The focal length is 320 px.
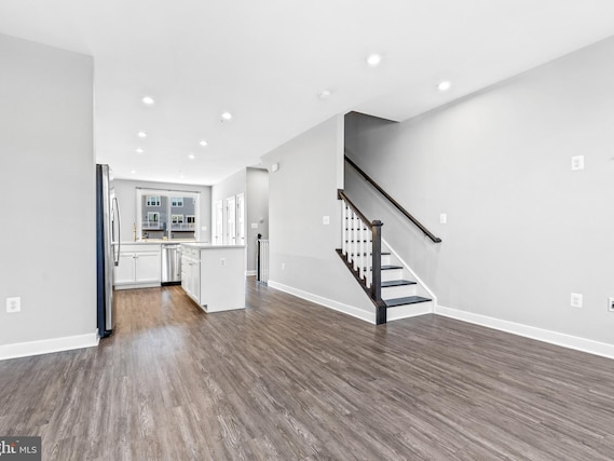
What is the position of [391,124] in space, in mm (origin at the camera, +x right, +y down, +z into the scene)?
(1316, -1651, 4957)

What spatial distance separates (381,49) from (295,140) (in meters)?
2.79

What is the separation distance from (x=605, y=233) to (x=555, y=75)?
1578 mm

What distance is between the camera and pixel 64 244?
2.96 meters

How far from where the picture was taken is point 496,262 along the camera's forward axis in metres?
3.54

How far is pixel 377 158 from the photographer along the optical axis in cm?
524

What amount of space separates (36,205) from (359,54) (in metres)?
3.21

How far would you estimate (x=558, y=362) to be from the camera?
2602 mm

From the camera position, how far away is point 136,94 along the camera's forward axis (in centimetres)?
381

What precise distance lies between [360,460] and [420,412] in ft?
1.91

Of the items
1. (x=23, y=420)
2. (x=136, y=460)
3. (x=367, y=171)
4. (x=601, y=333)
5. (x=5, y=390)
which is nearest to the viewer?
(x=136, y=460)

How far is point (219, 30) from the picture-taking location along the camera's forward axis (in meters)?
2.60

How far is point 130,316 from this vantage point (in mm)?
4185

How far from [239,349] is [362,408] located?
141 centimetres

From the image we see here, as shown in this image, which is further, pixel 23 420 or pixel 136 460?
pixel 23 420

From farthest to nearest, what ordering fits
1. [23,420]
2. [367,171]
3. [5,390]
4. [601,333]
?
[367,171], [601,333], [5,390], [23,420]

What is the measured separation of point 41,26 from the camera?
2622 mm

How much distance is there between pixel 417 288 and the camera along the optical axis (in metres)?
4.41

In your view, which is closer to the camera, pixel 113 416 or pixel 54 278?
pixel 113 416

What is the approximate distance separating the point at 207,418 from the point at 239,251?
2862mm

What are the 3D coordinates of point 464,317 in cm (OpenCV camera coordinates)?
(192, 106, 385)

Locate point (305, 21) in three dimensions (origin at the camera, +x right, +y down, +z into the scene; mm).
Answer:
(-7, -1633, 2487)
